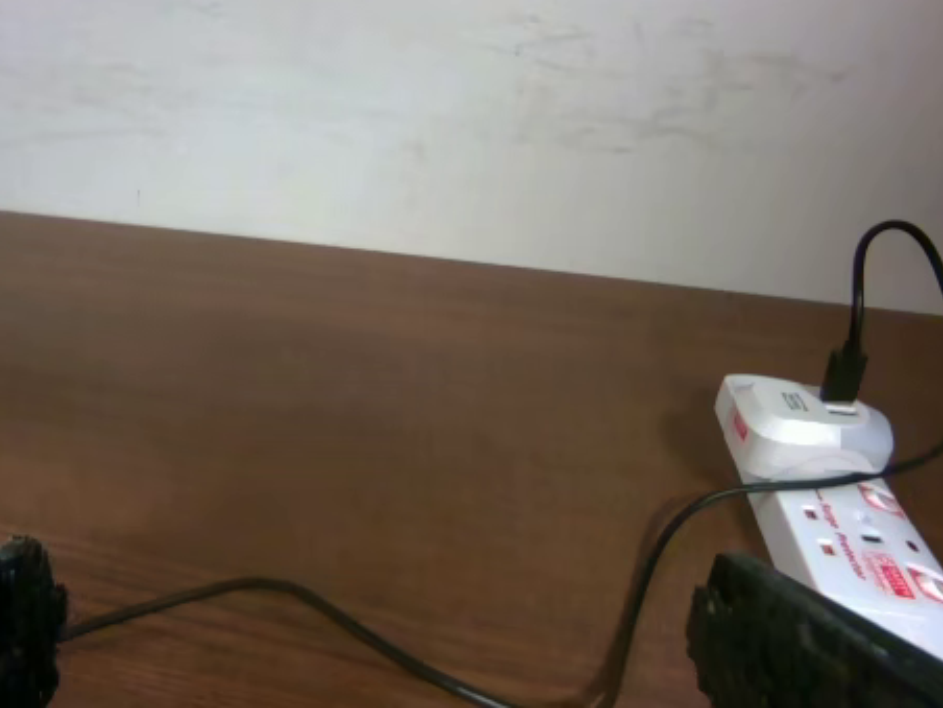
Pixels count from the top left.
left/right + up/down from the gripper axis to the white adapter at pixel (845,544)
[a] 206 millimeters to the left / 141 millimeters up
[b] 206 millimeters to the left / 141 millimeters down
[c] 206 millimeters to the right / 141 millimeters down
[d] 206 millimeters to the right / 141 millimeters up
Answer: [c]
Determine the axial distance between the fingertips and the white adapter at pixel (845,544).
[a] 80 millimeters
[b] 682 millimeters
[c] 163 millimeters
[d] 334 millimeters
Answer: [c]
